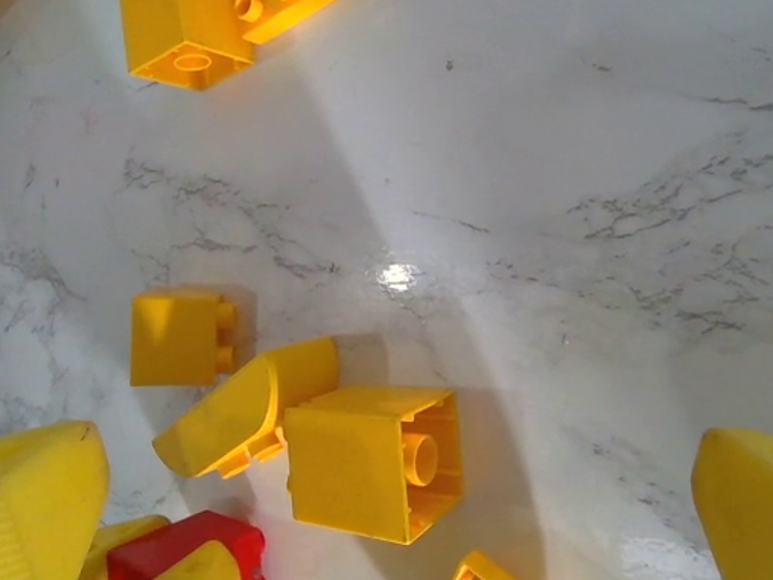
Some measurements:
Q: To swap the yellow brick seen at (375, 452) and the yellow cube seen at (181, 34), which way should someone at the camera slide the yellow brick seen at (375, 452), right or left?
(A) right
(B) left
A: B
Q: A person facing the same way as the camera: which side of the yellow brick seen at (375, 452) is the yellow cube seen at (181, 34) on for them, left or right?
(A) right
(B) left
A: B
